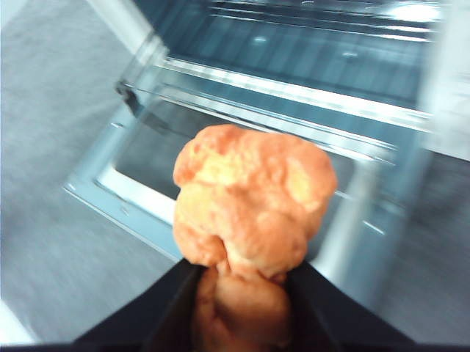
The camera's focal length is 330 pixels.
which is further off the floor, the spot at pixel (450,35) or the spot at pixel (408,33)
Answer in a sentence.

It's the spot at pixel (450,35).

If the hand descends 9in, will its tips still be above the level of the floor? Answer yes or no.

no

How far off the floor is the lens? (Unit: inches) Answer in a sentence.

It's 10.7in up.

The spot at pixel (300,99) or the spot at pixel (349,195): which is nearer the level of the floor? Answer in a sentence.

The spot at pixel (349,195) is lower.

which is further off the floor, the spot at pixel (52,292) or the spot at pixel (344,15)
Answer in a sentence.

It's the spot at pixel (344,15).

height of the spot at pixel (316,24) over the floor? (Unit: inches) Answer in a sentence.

It's 0.7in up.

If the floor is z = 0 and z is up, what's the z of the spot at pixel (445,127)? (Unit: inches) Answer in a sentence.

It's 2.3in up.

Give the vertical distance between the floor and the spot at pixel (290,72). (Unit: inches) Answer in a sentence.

It's 0.6in up.

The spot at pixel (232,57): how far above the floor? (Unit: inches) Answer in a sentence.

It's 0.8in up.

